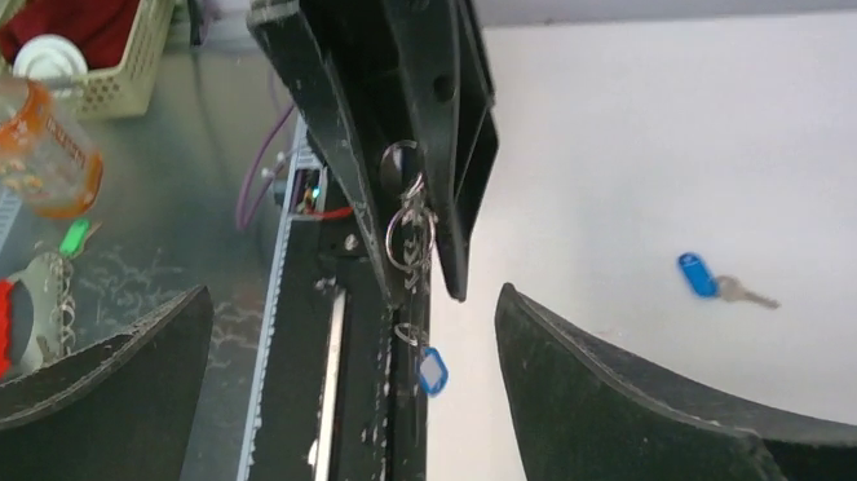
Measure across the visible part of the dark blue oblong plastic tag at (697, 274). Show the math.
Actual span ≈ 4.6 cm
Endpoints: (684, 253), (710, 296)
Apparent span = √((710 − 684)² + (296 − 253)²) = 50 px
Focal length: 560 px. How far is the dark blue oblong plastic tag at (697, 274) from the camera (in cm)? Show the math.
Distance from the camera = focal length × actual span ÷ apparent span = 560 × 4.6 ÷ 50 = 51.5 cm
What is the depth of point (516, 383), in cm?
12.9
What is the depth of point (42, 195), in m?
0.604
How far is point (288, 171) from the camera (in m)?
0.650
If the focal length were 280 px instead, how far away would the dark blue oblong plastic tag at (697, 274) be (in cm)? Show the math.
Distance from the camera = focal length × actual span ÷ apparent span = 280 × 4.6 ÷ 50 = 25.8 cm
